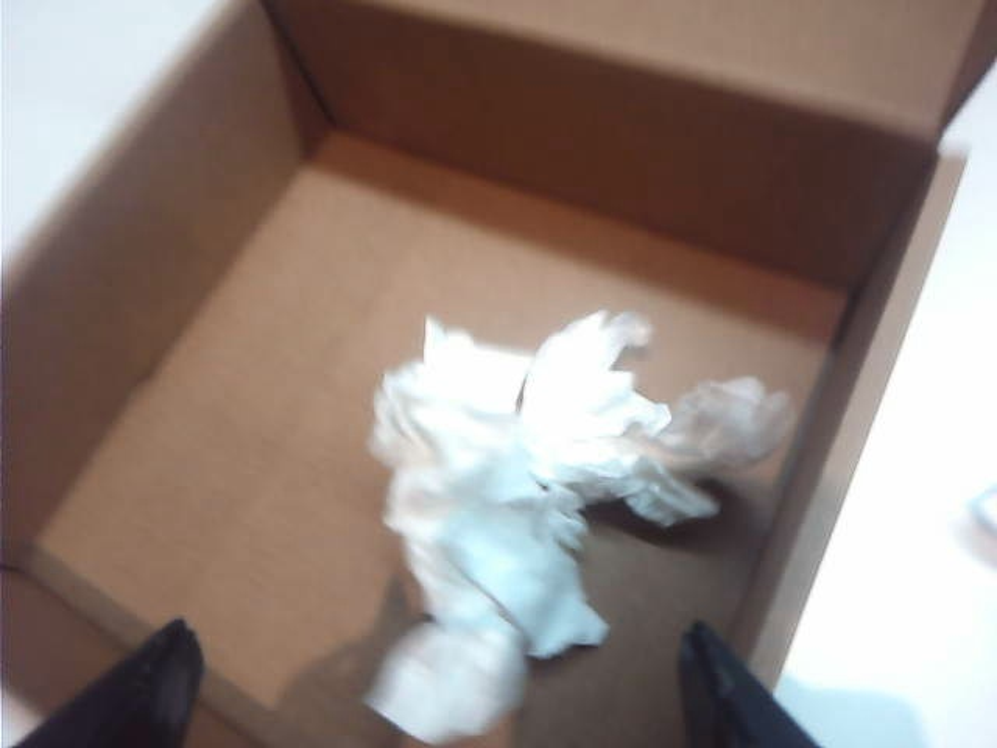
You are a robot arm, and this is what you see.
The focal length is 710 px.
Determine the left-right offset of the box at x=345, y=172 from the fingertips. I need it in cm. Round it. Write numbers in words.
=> left by six centimetres
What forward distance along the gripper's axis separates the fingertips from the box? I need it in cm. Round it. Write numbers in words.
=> twenty centimetres
